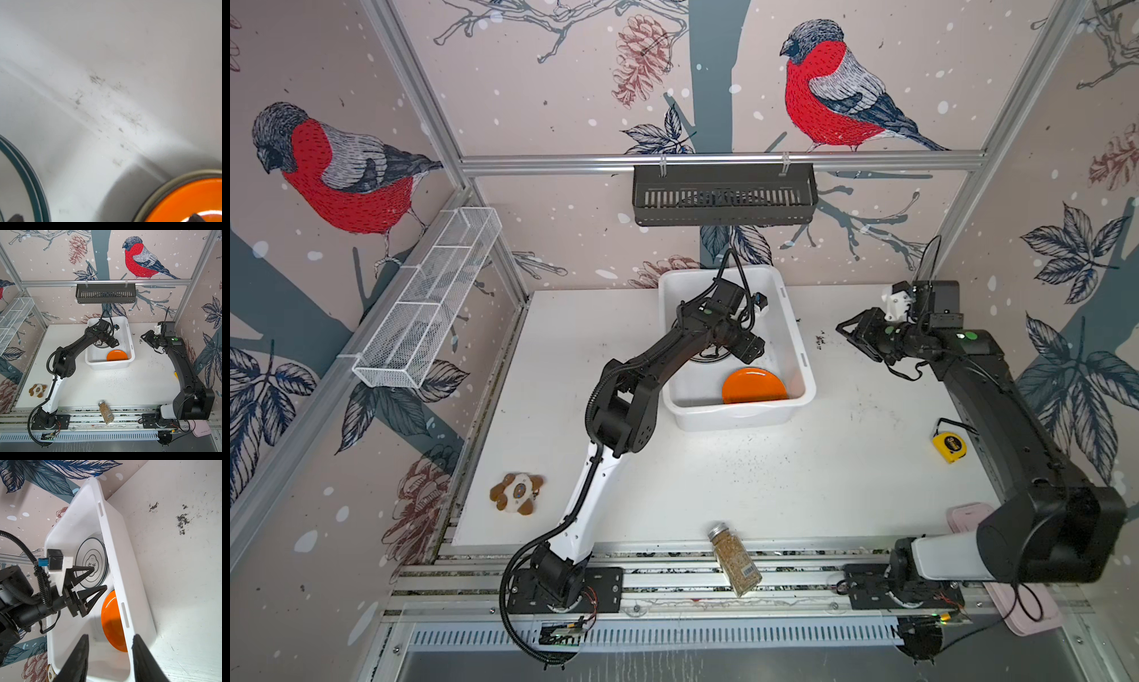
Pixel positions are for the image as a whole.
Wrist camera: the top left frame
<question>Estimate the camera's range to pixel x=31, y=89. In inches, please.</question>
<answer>Depth: 7.2 inches.</answer>
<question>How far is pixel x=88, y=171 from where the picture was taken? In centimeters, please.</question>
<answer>Somewhere near 17.6 centimeters.</answer>
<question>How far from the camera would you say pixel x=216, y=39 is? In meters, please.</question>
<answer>That's 0.087 meters.</answer>
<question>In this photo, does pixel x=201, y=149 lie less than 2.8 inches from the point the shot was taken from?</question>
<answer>no</answer>
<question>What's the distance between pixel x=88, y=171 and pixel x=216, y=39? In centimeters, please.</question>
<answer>It's about 13.6 centimeters.</answer>
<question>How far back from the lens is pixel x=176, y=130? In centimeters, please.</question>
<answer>I'd estimate 17.6 centimeters.</answer>
